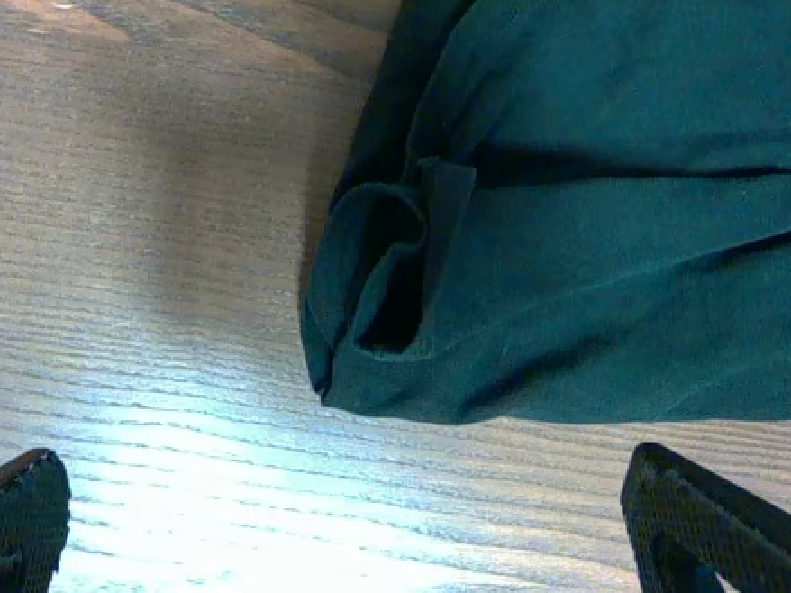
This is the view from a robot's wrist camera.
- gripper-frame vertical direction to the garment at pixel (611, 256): down
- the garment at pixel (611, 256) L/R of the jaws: right
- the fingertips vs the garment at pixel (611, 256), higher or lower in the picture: lower
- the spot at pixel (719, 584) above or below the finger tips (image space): below
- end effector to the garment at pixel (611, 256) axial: 0.130 m
